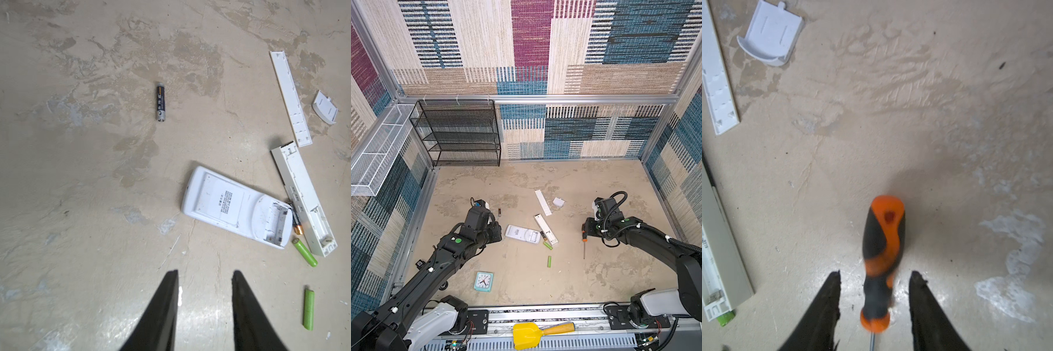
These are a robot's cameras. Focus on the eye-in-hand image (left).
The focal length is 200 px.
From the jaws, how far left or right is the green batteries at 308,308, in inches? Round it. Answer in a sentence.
In the left-right direction, the green batteries at 308,308 is displaced from the claw by 6 inches to the right.
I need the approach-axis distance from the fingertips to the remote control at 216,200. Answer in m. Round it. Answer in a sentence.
In the pointing direction, the distance still to close between the jaws and the remote control at 216,200 is 0.13 metres.
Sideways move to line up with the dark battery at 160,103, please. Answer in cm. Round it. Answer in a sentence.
The left/right displacement of the dark battery at 160,103 relative to the tool tip is 5 centimetres to the left.
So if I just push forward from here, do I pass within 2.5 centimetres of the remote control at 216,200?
Nope.
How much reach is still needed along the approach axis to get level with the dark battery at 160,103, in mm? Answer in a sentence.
The approach-axis offset between the TCP and the dark battery at 160,103 is 178 millimetres.
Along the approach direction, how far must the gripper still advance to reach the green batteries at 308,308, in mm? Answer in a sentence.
In the gripper's forward direction, the gap from the tips to the green batteries at 308,308 measures 91 millimetres.
